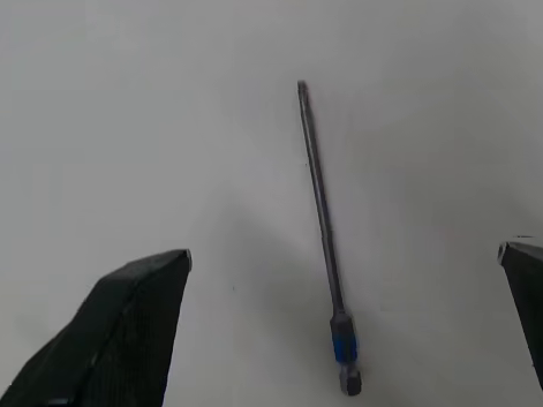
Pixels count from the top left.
Prompt: I'd like to know which is nearer the camera: point (384,234) or point (120,326). Tell me briefly.
Response: It looks like point (120,326) is nearer.

Prompt: How far does point (345,280) lie from the point of view of this shot? Tell me briefly.
Response: About 5.2 inches.

Prompt: What's the depth of point (344,145) in this frame? Tell me briefly.
Response: Depth: 5.1 inches.

Prompt: How far away does point (341,245) sit from the point where this was shot? Tell me briefly.
Response: Approximately 5.2 inches.

Prompt: how far away is point (363,67) from point (384,234)
Tell me briefly.
Response: They're about 1.9 inches apart.

Prompt: Tell me the distance from the camera to point (363,67). Tell me briefly.
Response: It's about 5.0 inches away.

Prompt: How far from the camera would you say point (238,186) is? Tell me briefly.
Response: Its depth is about 5.3 inches.

